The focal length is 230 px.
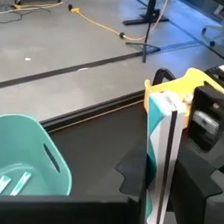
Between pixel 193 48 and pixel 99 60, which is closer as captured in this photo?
pixel 99 60

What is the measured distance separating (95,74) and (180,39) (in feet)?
4.498

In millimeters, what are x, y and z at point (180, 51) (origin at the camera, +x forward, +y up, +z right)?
(2592, 696, 796)

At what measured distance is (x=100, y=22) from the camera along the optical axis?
110.55 inches

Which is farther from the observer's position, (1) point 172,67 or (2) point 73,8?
(2) point 73,8

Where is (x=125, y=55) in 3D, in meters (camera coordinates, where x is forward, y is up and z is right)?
(2.360, 0.582, 0.139)

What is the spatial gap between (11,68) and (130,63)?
106.2 cm

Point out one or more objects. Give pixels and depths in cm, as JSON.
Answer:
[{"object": "white teal box", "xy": [160, 130], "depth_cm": 7.3}]

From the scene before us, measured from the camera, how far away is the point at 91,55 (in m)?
2.270

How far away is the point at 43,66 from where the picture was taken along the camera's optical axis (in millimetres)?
2034

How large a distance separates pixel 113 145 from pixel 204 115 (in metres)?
0.339

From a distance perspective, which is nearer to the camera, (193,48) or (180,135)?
(180,135)

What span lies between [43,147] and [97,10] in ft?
9.848

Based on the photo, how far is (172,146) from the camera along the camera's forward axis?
0.077 meters

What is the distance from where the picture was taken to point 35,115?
164.0cm

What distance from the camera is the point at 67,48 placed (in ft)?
7.519

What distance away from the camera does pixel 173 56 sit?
2.486 meters

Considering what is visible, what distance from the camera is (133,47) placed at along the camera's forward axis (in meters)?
2.490
